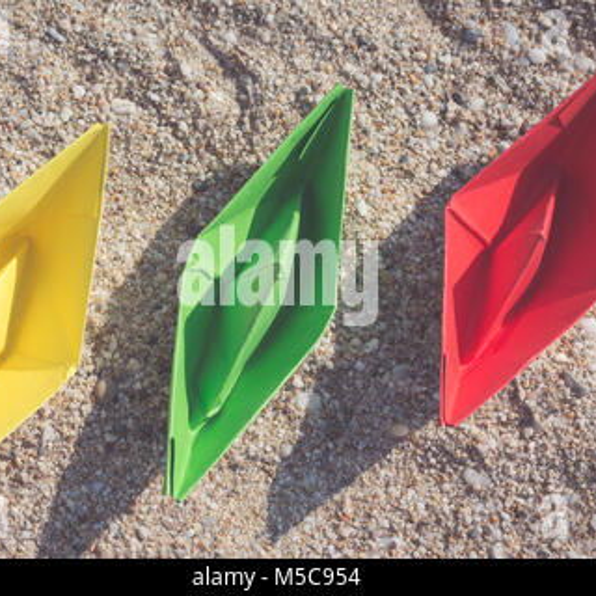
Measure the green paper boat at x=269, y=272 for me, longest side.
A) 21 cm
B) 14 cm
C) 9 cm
B
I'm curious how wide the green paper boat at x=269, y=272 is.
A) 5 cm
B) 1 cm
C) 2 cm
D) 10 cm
A
